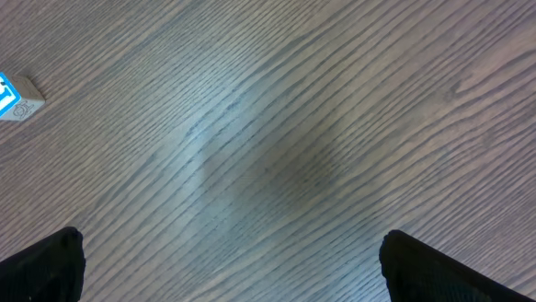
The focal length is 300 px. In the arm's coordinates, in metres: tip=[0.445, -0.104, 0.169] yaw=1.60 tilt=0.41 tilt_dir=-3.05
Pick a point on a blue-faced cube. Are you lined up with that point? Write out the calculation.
Blue-faced cube: at (9, 96)
Going straight down, the gripper lands at: (245, 170)
Offset right in the picture ≈ -0.198 m
Offset up in the picture ≈ 0.064 m
Picture right, in the arm's axes = (cos(yaw), sin(yaw)) = (cos(1.60), sin(1.60)) = (-0.029, 1.000)
Picture up, in the arm's axes = (-sin(yaw), cos(yaw)) = (-1.000, -0.029)
Move = offset right · picture right + offset up · picture up = -0.198 · (-0.029, 1.000) + 0.064 · (-1.000, -0.029) = (-0.058, -0.200) m
New position = tip + move = (0.445, -0.104) + (-0.058, -0.200) = (0.387, -0.304) m
Distance to move = √((-0.058)² + (-0.200)²) = 0.208 m
Lined up (within 0.02 m)? 0.208 ≥ 0.02, so no
